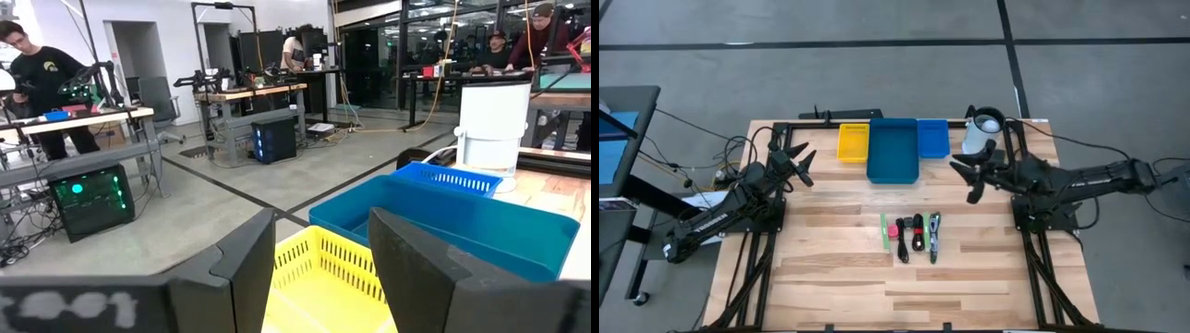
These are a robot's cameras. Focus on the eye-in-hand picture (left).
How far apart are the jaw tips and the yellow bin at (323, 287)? 25.2 cm in a straight line.
